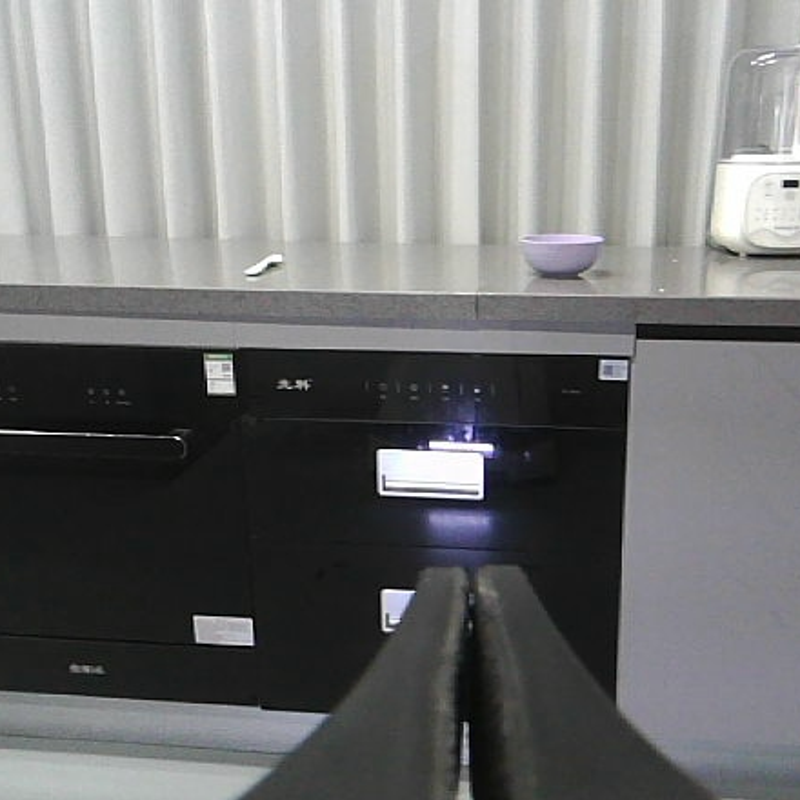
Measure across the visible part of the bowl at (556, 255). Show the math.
Physical span: about 11.1 cm
Edges: (524, 255), (597, 255)
Span in the image = 597 - 524 = 73 px
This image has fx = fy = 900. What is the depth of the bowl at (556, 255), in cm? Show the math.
Distance from the camera = focal length * physical span / span in the image = 900 * 11.1 / 73 = 136.8 cm
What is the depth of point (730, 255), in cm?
165.7
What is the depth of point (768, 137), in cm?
165.1
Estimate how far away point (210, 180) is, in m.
1.942
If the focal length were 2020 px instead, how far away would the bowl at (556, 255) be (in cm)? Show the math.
Distance from the camera = focal length * physical span / span in the image = 2020 * 11.1 / 73 = 307.2 cm
